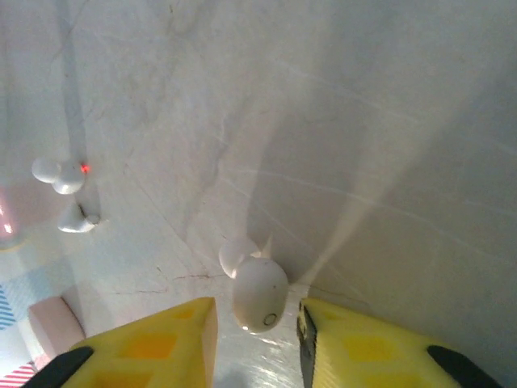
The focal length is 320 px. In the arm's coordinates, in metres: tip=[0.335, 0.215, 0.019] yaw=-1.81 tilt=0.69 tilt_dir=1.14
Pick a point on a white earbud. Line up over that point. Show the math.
White earbud: pixel (259, 289)
Where the gripper would land: (259, 314)
Offset right in the picture ≈ 0.002 m
Offset up in the picture ≈ 0.012 m
Picture right, in the arm's axes = (cos(yaw), sin(yaw)) = (cos(-1.81), sin(-1.81)) = (-0.237, -0.972)
Picture up, in the arm's axes = (-sin(yaw), cos(yaw)) = (0.972, -0.237)
Move = offset right × picture right + offset up × picture up = 0.002 × (-0.237, -0.972) + 0.012 × (0.972, -0.237) = (0.011, -0.005) m
Target = tip + move = (0.335, 0.215) + (0.011, -0.005) = (0.346, 0.210) m
Distance to move = √(0.011² + (-0.005)²) = 0.012 m
Already lined up (within 0.02 m)? 0.012 < 0.02, so yes
